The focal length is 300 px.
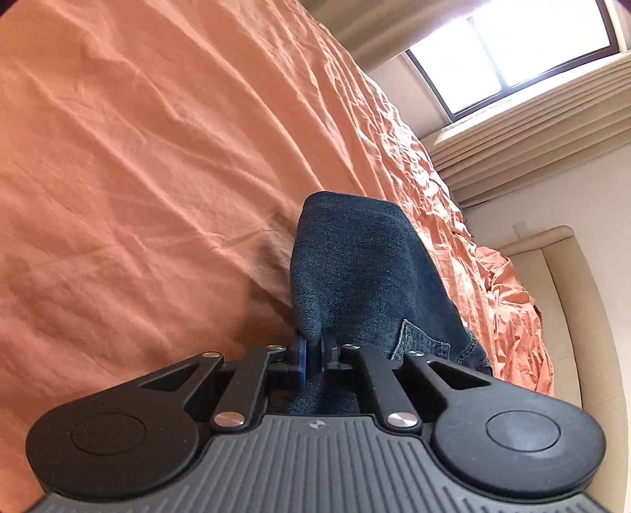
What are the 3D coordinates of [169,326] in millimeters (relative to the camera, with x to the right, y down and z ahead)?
(-80, 33, 136)

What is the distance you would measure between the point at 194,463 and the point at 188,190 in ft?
0.524

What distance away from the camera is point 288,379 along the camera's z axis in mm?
95

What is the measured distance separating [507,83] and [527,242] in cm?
99.1

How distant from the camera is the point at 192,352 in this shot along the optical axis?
0.141 meters

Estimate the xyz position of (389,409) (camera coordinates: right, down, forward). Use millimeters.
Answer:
(16, 36, 64)

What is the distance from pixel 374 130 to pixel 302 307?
0.451 meters

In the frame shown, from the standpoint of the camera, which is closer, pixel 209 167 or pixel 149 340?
pixel 149 340

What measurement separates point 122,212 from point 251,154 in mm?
116

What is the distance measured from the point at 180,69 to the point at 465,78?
5.752 ft

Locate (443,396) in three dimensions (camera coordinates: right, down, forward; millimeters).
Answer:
(31, 34, 66)

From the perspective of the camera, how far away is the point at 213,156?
0.186 m

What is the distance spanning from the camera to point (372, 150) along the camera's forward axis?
44.5cm

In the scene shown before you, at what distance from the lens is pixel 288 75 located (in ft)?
1.044

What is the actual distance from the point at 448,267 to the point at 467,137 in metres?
1.202

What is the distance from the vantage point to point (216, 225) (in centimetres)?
17.8

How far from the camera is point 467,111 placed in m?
1.442

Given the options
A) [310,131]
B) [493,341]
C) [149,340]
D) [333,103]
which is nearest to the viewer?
[149,340]

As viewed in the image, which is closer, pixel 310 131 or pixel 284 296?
pixel 284 296

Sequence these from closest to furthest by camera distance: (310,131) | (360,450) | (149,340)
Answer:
(360,450) < (149,340) < (310,131)

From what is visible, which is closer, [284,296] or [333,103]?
[284,296]

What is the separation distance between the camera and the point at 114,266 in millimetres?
118

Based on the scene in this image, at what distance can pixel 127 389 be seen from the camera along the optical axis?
62 millimetres
